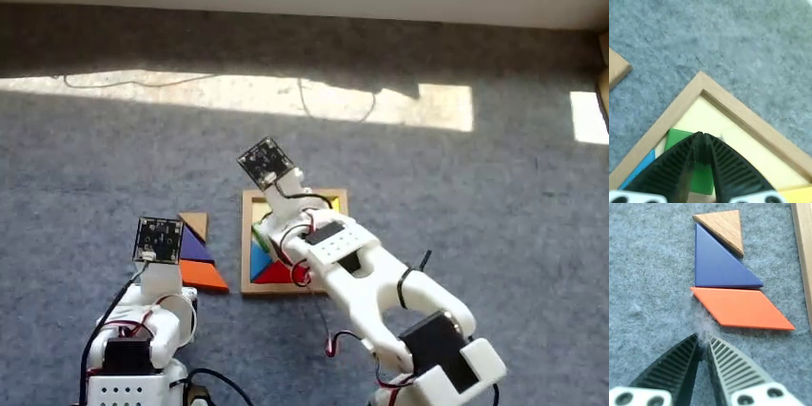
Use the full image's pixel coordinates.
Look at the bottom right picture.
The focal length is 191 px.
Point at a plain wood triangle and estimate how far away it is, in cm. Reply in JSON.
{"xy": [724, 226], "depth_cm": 13.3}
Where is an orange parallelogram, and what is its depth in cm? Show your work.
Location: (742, 308)
Edges: (741, 326), (743, 289)
Apparent size = sqrt((743 - 741)**2 + (326 - 289)**2) = 37 px
Actual size ~ 2.5 cm
Depth = focal length * actual size / apparent size = 191 * 2.5 / 37 = 12.9 cm
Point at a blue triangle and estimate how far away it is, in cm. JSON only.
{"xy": [717, 267], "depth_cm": 13.0}
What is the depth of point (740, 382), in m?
0.084
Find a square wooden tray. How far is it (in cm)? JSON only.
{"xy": [806, 267], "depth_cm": 12.8}
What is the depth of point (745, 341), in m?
0.132
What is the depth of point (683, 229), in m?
0.144
